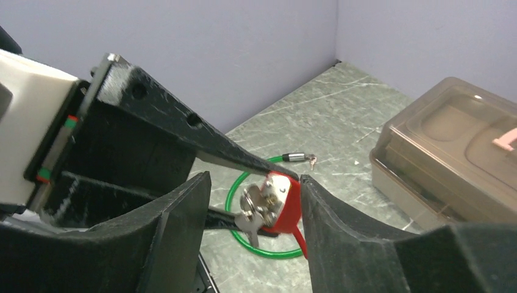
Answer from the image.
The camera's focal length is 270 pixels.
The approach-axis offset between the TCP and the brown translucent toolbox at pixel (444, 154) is 7 in.
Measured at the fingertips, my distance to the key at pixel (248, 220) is 1 in.
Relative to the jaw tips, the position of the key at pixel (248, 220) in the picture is lower.
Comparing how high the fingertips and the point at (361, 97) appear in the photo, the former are lower.
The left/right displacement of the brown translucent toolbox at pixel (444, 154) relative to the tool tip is 11 in right.
